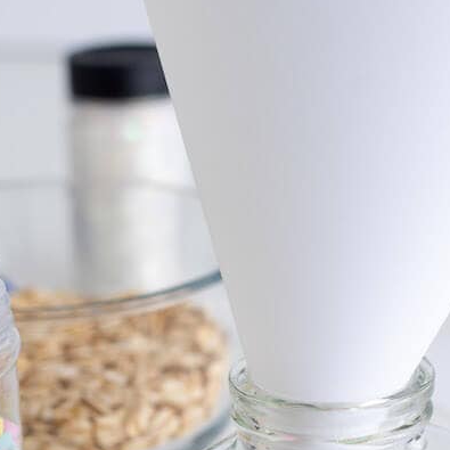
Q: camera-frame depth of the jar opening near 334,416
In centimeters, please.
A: Around 54.4 centimeters.
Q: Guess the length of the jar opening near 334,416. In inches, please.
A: Looks like 1.8 inches.
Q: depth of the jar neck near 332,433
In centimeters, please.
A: 54.5 centimeters or so.
